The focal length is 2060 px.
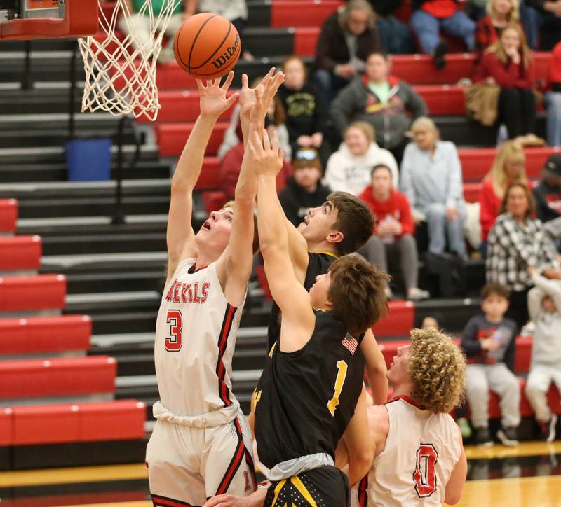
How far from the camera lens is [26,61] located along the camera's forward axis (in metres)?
18.4

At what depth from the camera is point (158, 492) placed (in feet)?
26.1

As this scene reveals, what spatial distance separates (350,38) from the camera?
62.5 ft

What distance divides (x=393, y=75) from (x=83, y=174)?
4.16m

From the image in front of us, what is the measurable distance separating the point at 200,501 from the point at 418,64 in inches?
509

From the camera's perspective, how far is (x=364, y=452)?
744 cm

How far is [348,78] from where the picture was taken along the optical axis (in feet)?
61.7

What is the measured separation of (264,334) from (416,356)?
332 inches

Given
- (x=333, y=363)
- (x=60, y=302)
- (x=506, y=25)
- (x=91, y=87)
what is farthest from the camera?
(x=506, y=25)

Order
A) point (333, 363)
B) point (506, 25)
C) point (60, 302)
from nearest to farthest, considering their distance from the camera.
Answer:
point (333, 363), point (60, 302), point (506, 25)

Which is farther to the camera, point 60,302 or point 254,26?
point 254,26

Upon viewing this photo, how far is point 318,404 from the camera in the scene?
7268mm

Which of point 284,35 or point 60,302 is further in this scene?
point 284,35

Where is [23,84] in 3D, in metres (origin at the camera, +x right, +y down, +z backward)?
(-2.32, -1.53, -18.58)

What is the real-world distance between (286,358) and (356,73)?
38.8ft

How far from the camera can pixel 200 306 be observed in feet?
26.2

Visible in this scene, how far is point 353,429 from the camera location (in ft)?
24.4

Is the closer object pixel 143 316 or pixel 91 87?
pixel 91 87

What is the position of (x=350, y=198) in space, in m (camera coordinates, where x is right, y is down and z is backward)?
(0.29, -0.23, -8.56)

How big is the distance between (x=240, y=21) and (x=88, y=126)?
1.97 metres

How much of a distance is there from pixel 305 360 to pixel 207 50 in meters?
2.01

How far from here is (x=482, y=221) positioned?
56.4ft

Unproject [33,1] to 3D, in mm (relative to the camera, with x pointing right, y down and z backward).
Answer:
(-1109, -1131, -9237)
